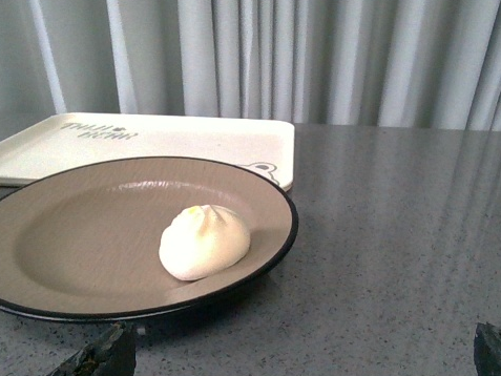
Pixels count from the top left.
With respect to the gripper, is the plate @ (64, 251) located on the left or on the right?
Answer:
Left.
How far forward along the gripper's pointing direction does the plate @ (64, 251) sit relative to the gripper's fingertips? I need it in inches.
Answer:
7.1 in.
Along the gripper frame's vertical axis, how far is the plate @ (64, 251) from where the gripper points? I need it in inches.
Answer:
Down 3.4 in.
